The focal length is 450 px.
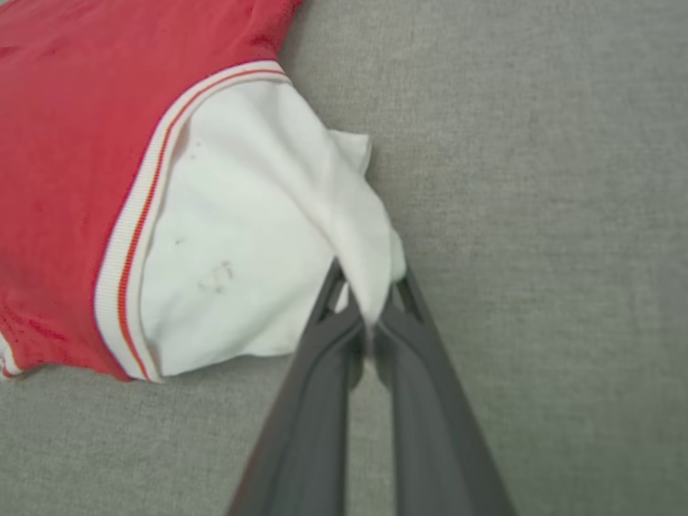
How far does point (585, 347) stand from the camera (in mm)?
142

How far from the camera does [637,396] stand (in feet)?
0.438

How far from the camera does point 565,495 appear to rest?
0.131 meters

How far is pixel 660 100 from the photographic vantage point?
16.5 centimetres

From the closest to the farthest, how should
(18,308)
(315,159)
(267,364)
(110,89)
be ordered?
(315,159) → (267,364) → (18,308) → (110,89)

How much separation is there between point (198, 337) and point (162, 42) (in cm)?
19.3

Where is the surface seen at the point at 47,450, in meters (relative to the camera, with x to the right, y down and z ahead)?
(-0.120, 0.078, 0.186)

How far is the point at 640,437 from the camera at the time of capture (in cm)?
13.0

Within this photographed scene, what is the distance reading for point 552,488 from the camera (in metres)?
0.133

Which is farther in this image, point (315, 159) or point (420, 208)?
point (420, 208)

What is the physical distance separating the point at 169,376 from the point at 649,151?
20.3cm

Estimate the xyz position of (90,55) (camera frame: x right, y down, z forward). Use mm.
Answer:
(-157, -125, 270)

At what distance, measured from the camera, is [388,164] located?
0.185 meters

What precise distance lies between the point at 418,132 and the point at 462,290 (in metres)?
0.072

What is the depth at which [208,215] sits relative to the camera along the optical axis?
15.2 centimetres

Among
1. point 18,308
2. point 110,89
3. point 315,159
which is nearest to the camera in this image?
point 315,159

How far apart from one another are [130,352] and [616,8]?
0.817 feet

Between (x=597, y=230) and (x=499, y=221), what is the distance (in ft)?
0.111

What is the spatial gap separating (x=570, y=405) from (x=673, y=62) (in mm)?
147

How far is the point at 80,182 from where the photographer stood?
0.212m

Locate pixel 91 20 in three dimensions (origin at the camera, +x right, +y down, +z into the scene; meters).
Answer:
(-0.175, -0.164, 0.300)

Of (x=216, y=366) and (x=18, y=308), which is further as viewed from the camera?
(x=18, y=308)

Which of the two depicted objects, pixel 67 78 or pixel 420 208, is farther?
pixel 67 78
